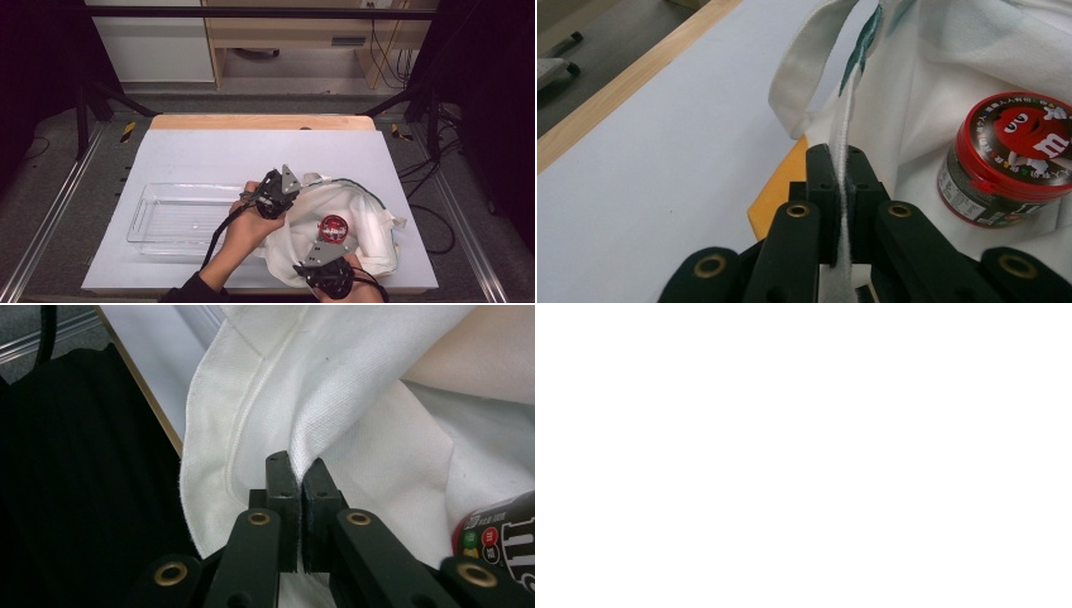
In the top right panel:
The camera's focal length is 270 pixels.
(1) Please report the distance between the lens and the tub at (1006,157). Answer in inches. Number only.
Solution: 5.6
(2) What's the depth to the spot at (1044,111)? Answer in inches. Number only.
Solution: 5.9
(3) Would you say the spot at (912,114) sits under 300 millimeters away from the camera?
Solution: yes
